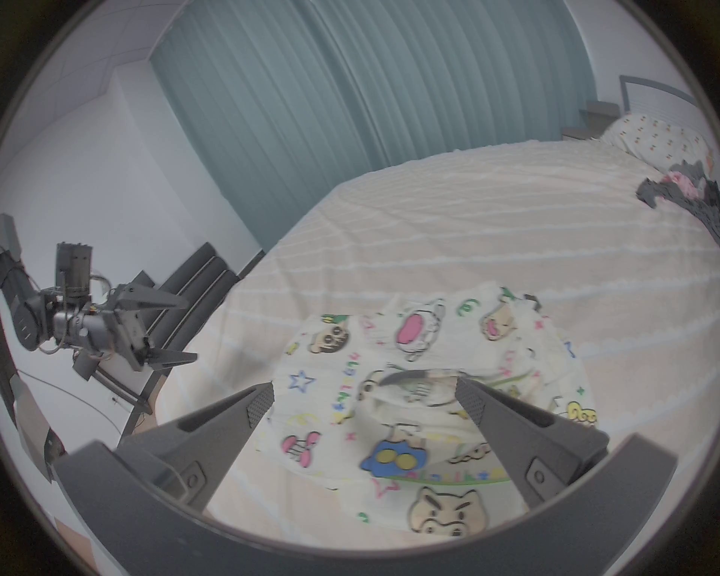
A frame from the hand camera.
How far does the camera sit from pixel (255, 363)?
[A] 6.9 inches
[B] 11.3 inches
B
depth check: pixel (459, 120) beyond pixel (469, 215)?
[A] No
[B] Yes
B
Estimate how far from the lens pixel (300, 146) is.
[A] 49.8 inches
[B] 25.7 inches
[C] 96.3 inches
A
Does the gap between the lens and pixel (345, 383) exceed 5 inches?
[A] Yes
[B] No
A
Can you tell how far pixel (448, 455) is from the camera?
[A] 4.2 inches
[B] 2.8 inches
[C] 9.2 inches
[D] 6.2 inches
A
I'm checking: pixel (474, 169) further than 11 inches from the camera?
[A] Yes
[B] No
A
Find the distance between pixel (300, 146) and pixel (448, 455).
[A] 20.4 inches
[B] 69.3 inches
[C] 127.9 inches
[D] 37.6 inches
B
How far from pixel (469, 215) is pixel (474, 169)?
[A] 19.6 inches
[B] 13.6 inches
B
